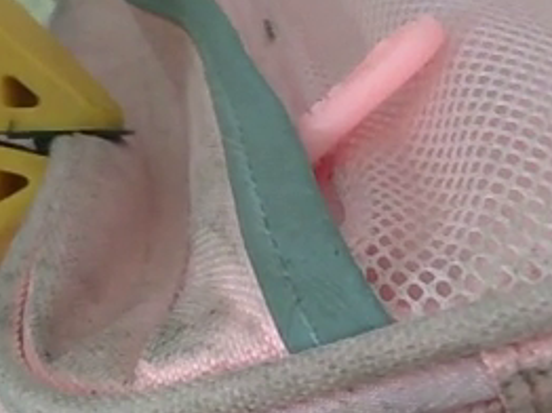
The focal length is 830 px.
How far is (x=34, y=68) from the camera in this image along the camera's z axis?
12.5 centimetres

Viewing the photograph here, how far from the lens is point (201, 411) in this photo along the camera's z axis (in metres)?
0.082

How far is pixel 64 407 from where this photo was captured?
0.090 metres

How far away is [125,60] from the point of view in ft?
0.506

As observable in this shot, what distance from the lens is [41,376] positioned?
9.6cm

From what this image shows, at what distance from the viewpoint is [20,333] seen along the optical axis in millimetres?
103

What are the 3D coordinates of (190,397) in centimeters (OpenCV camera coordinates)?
(-0.9, 2.0, 8.4)

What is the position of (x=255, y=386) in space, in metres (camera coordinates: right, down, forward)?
(-0.002, 0.018, 0.081)

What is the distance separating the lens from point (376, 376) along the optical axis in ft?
0.260

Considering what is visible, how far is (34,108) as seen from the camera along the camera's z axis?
0.126m

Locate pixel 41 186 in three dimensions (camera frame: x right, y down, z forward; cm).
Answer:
(-3.6, -0.3, 12.6)

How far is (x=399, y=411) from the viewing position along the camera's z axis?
3.18 inches
